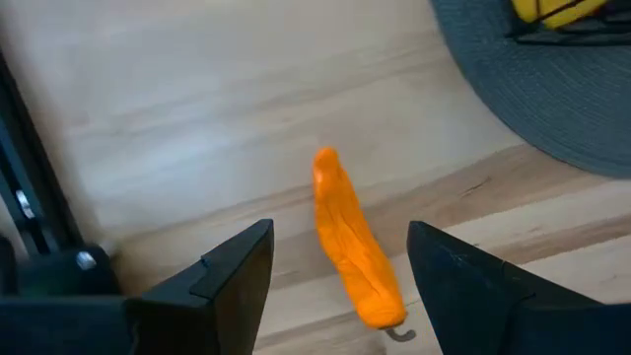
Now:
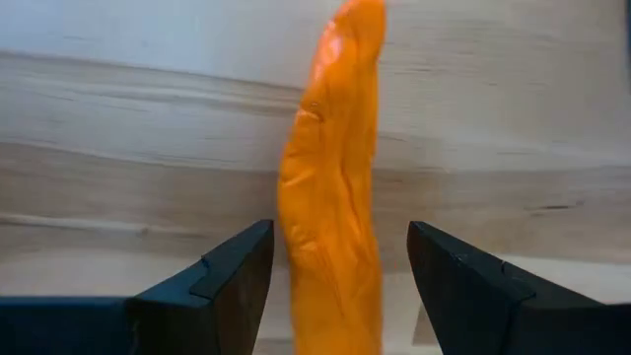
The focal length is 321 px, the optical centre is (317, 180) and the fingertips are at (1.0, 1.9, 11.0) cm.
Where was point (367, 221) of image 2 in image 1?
[368, 239]
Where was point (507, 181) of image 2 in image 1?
[438, 185]
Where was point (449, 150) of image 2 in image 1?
[397, 183]
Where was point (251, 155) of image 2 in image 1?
[300, 225]
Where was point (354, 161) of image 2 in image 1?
[349, 216]
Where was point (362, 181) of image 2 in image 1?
[355, 225]
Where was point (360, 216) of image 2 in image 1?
[362, 240]
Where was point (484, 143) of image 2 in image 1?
[415, 172]
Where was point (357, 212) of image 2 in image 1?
[360, 238]
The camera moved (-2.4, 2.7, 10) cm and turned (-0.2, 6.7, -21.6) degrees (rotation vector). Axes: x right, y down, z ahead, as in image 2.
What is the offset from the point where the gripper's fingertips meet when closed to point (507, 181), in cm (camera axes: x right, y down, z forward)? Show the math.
In image 1: (438, 185)
Lens distortion: small
With the camera's turn undone = (438, 185) rotated by (0.2, -6.7, 21.6) degrees = (388, 220)
Shift in x = 388 - 507 = -119 px
Pixels from centre = 388 - 317 = 71 px
Depth = (focal length * move right - pixels from centre * move ahead) / shift = (321 * (-2.4) - 71 * 10) / (-119) = (-770.4 - 710) / (-119) = -1480.4 / (-119) = 12.4 cm
Right of the camera = (x - centre x) * depth / focal length = (507 - 317) * 12.4 / 321 = 7.3 cm
Down from the camera = (y - centre y) * depth / focal length = (181 - 180) * 12.4 / 321 = 0.0 cm
Offset = (right, down, depth) - fingertips = (7.3, 0.0, 12.4) - (1.0, 1.9, 11.0) = (6.3, -1.9, 1.4) cm
Would closing now pinch that exact spot? no
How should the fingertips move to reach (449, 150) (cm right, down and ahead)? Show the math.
In image 1: (397, 183)
Lens distortion: small
With the camera's turn undone = (397, 183) rotated by (0.2, -6.7, 21.6) degrees = (353, 204)
Shift in x = 353 - 449 = -96 px
Pixels from centre = 353 - 317 = 36 px
Depth = (focal length * move right - pixels from centre * move ahead) / shift = (321 * (-2.4) - 36 * 10) / (-96) = (-770.4 - 360) / (-96) = -1130.4 / (-96) = 11.8 cm
Right of the camera = (x - centre x) * depth / focal length = (449 - 317) * 11.8 / 321 = 4.9 cm
Down from the camera = (y - centre y) * depth / focal length = (150 - 180) * 11.8 / 321 = -1.1 cm
Offset = (right, down, depth) - fingertips = (4.9, -1.1, 11.8) - (1.0, 1.9, 11.0) = (3.9, -3.0, 0.8) cm
Would closing now pinch that exact spot? no
